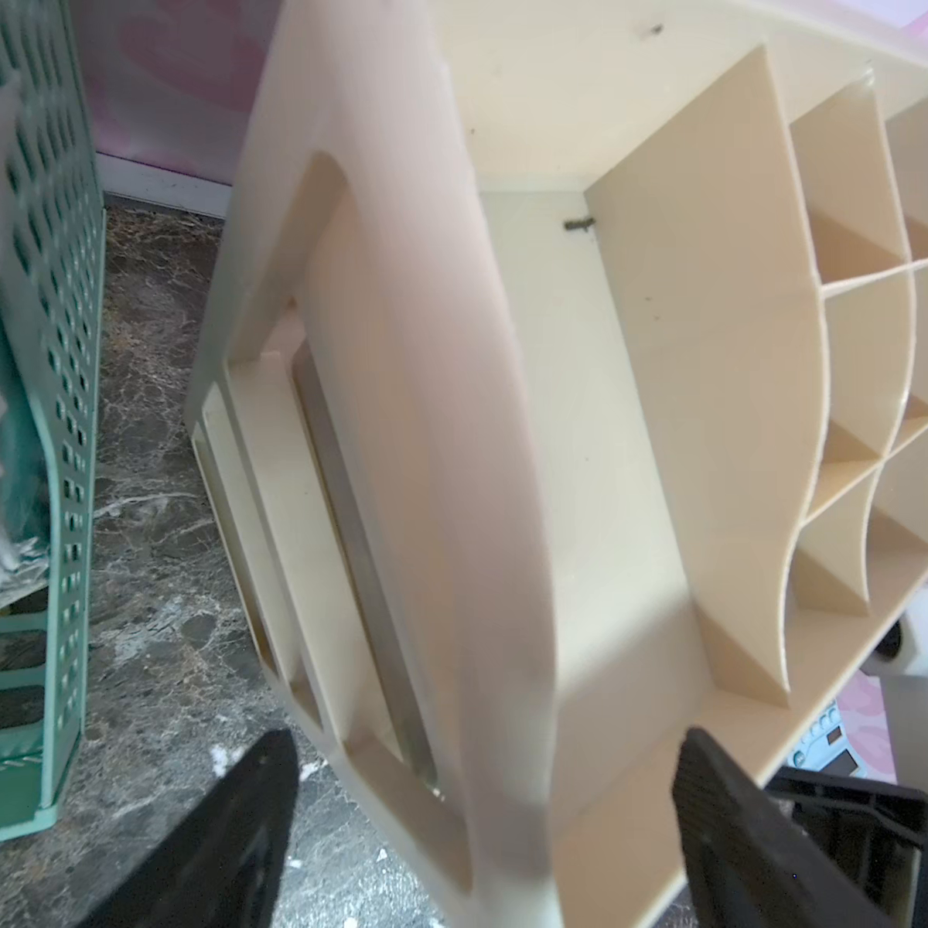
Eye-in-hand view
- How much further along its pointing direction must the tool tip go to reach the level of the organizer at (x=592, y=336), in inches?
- 3.3 inches
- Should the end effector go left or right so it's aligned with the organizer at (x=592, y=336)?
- right
